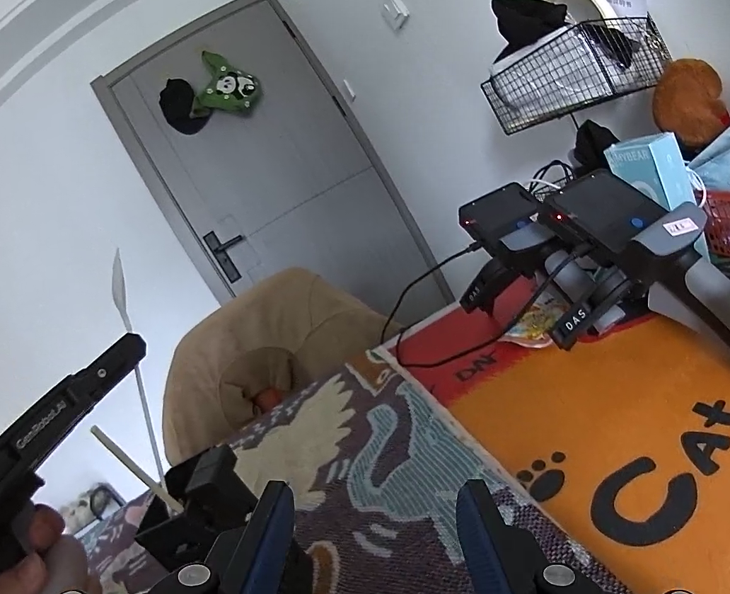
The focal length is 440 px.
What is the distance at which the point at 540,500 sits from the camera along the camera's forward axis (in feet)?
0.782

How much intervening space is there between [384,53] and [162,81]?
1.022 m

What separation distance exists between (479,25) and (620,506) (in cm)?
84.9

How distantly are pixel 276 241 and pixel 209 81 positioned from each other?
2.581 feet

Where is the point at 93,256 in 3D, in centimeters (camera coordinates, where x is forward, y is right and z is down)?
(161.4, -115.8, -22.6)

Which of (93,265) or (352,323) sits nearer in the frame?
(352,323)

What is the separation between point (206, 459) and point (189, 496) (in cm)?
3.3

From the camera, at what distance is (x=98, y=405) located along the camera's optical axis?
1686mm

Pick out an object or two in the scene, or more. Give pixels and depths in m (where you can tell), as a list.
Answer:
- wooden stick (132, 467)
- spork (122, 297)
- orange cat mat (649, 460): 0.215 m
- patterned cloth (366, 432): 0.423 m
- black holder (217, 510): 0.210 m

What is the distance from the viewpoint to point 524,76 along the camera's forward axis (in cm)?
50.8

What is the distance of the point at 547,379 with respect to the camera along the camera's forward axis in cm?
35.6

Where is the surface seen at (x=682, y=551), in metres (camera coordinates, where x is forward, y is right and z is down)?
(0.148, 0.163, 0.119)

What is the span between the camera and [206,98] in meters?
1.538

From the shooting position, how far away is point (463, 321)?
57.5cm

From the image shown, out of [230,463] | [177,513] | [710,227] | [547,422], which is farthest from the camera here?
[710,227]

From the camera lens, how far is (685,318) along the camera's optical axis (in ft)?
0.887

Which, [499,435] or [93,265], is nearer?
[499,435]

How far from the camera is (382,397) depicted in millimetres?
471
